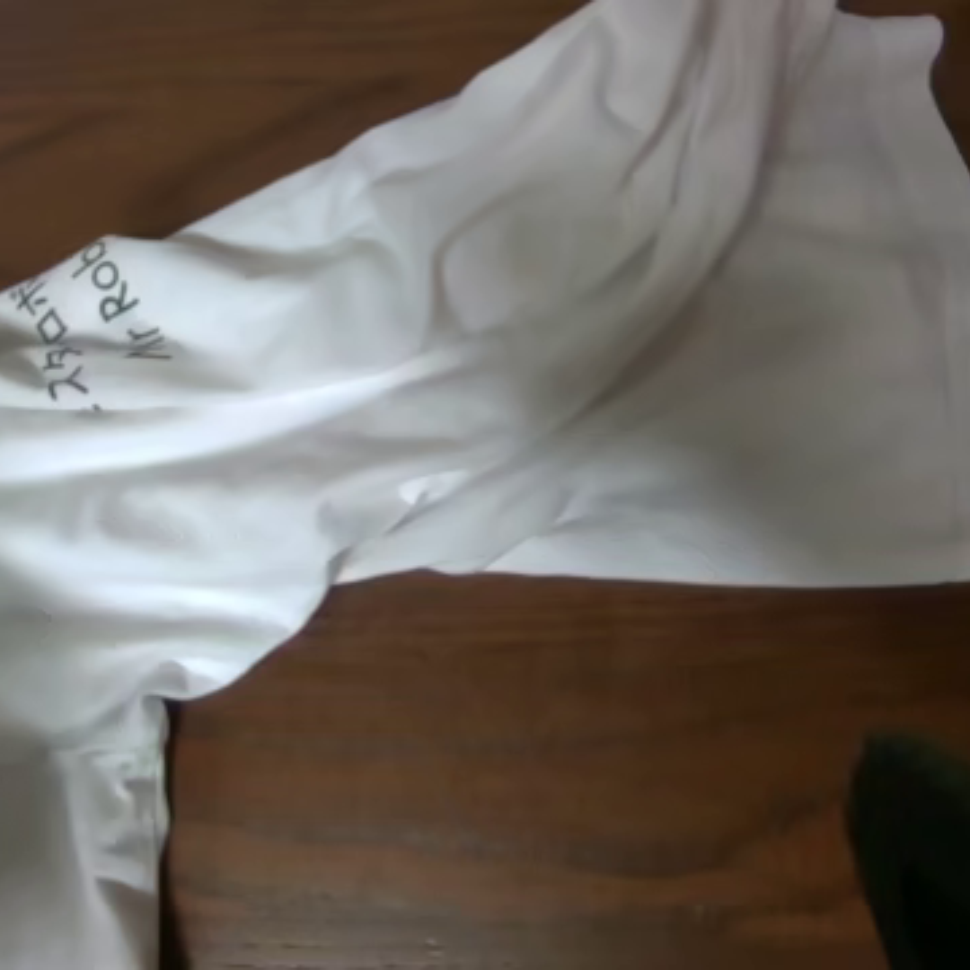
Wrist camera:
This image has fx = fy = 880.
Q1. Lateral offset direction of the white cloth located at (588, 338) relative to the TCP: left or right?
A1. right

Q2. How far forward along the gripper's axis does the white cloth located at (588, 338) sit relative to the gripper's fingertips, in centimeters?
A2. 20.9

